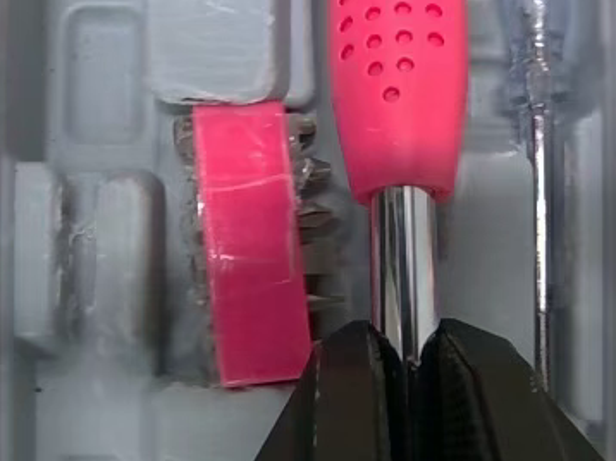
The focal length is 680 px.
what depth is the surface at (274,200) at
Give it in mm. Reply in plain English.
Roughly 113 mm from the viewpoint.
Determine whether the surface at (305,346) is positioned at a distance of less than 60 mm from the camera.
nope
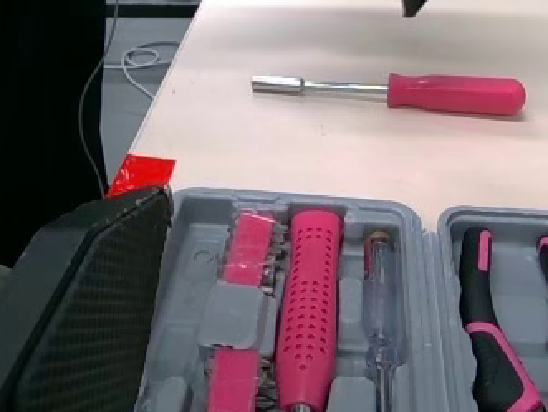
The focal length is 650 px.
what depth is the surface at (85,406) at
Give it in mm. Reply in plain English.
Roughly 72 mm from the viewpoint.
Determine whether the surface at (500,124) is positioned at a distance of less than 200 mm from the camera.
nope
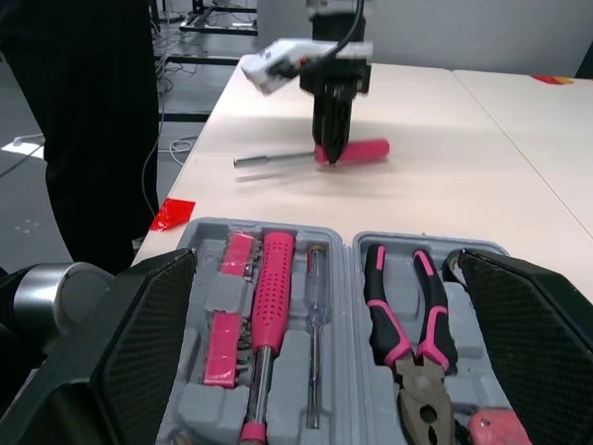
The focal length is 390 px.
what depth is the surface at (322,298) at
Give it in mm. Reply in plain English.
Roughly 257 mm from the viewpoint.
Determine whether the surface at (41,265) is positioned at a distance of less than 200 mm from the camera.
nope
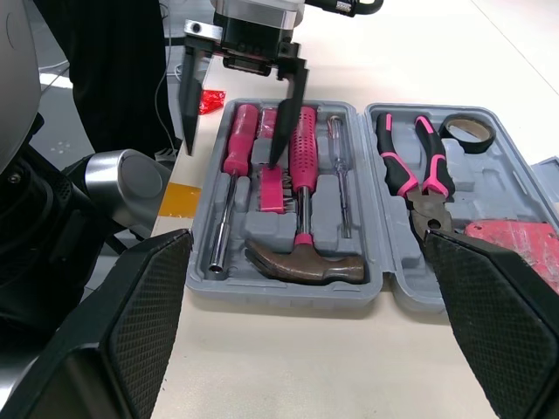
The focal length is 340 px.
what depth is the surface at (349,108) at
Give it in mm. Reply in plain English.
Roughly 308 mm from the viewpoint.
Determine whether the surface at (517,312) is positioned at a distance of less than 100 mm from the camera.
yep
